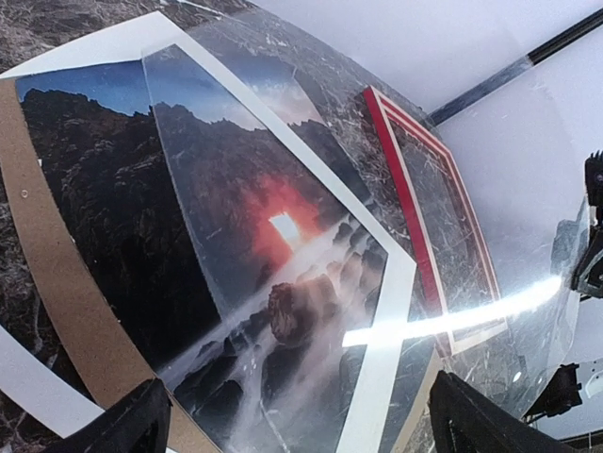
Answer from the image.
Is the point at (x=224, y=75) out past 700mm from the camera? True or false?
False
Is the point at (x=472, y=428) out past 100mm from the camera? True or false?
False
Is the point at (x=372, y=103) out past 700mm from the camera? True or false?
False
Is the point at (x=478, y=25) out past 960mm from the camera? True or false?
False
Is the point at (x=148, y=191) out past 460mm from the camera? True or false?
False
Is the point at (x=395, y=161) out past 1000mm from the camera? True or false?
False
